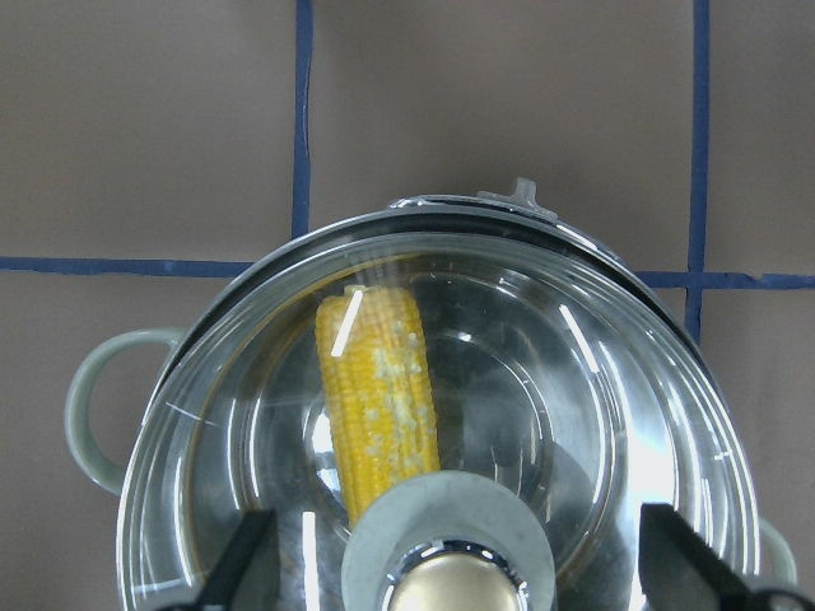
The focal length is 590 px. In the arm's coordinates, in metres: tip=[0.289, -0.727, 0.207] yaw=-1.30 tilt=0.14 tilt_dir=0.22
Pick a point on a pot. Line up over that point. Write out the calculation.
Pot: pixel (578, 413)
Going straight down, the gripper lands at: (448, 494)
Error right in the image ≈ 0.075 m
Error up in the image ≈ 0.005 m
Image right, in the arm's axes = (cos(yaw), sin(yaw)) = (cos(-1.30), sin(-1.30)) = (0.267, -0.964)
Image up, in the arm's axes = (-sin(yaw), cos(yaw)) = (0.964, 0.267)
Move = error right · image right + error up · image up = 0.075 · (0.267, -0.964) + 0.005 · (0.964, 0.267) = (0.025, -0.071) m
Target = tip + move = (0.289, -0.727) + (0.025, -0.071) = (0.314, -0.798) m
Length of the move = √(0.025² + (-0.071)²) = 0.075 m
Lined up before moving (within 0.02 m)? 0.075 ≥ 0.02, so no
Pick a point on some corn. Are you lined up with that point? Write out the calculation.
Corn: pixel (372, 349)
Going straight down, the gripper lands at: (448, 494)
Error right in the image ≈ -0.028 m
Error up in the image ≈ 0.042 m
Image right, in the arm's axes = (cos(yaw), sin(yaw)) = (cos(-1.30), sin(-1.30)) = (0.267, -0.964)
Image up, in the arm's axes = (-sin(yaw), cos(yaw)) = (0.964, 0.267)
Move = error right · image right + error up · image up = -0.028 · (0.267, -0.964) + 0.042 · (0.964, 0.267) = (0.033, 0.038) m
Target = tip + move = (0.289, -0.727) + (0.033, 0.038) = (0.322, -0.689) m
Length of the move = √(0.033² + 0.038²) = 0.050 m
Lined up (within 0.02 m)? 0.050 ≥ 0.02, so no
